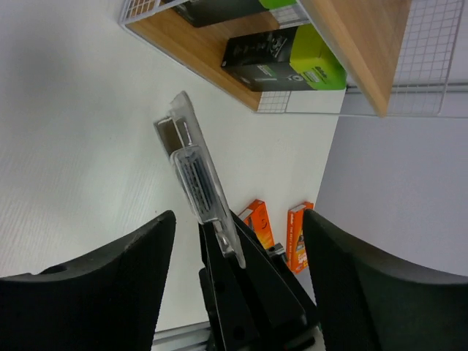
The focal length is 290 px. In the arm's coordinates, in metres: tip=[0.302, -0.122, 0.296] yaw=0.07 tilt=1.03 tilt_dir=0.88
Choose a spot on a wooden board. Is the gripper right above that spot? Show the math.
Wooden board: pixel (197, 47)
Spot straight below the gripper: (54, 161)
Offset right in the picture ≈ 0.208 m
Offset up in the picture ≈ 0.154 m
Picture right, in the arm's axes = (cos(yaw), sin(yaw)) = (cos(0.07), sin(0.07)) = (0.998, 0.070)
Picture up, in the arm's axes = (-sin(yaw), cos(yaw)) = (-0.070, 0.998)
Move = offset right * picture right + offset up * picture up = 0.208 * (0.998, 0.070) + 0.154 * (-0.070, 0.998) = (0.197, 0.168) m
New position = tip + move = (0.302, -0.122) + (0.197, 0.168) = (0.499, 0.046) m
Length of the move = sqrt(0.197^2 + 0.168^2) = 0.259 m
Lined up (within 0.02 m)? 0.259 >= 0.02, so no
